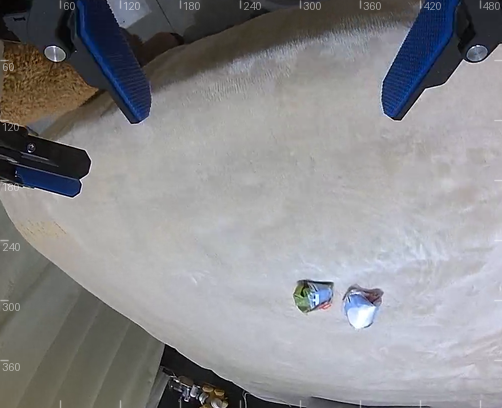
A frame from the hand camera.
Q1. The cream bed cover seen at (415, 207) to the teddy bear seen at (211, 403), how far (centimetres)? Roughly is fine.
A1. roughly 219 cm

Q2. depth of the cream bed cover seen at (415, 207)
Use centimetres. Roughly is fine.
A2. roughly 23 cm

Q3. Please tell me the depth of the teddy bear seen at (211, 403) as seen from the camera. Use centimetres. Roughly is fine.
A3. roughly 185 cm

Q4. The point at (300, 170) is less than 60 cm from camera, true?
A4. yes

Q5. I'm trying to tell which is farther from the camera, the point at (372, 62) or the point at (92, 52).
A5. the point at (372, 62)

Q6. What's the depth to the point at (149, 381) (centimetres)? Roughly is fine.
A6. roughly 186 cm

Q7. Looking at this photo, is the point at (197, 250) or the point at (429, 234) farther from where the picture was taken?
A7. the point at (197, 250)

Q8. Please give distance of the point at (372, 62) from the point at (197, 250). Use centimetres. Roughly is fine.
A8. roughly 30 cm

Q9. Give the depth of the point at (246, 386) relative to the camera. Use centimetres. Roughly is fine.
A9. roughly 144 cm

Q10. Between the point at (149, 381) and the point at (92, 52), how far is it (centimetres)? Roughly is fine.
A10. roughly 232 cm

